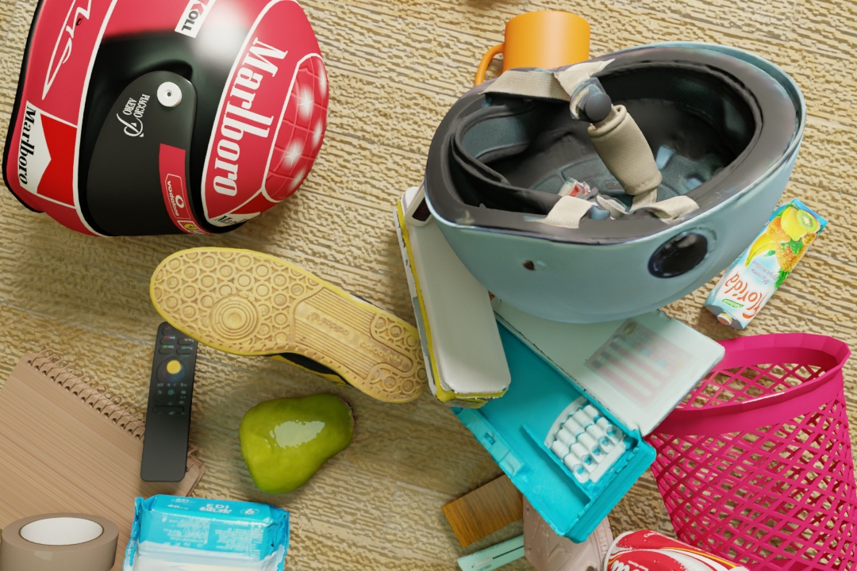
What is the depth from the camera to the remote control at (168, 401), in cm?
69.3
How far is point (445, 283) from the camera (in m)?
0.608
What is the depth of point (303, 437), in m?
0.658
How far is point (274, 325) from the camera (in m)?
0.594
